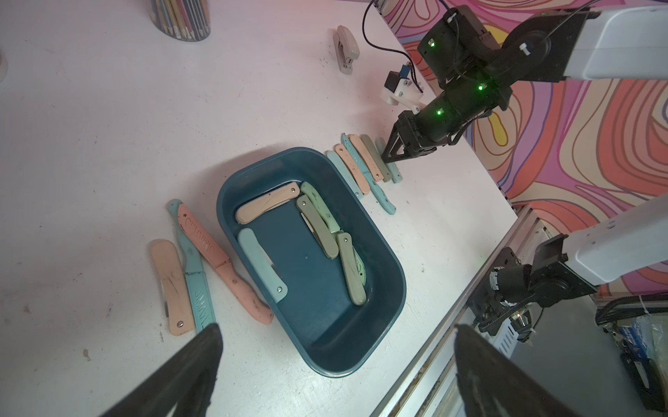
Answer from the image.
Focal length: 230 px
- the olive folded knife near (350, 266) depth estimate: 335 mm
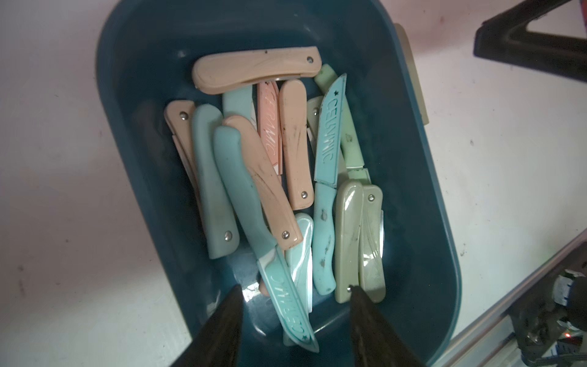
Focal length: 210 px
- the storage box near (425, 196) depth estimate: 143 mm
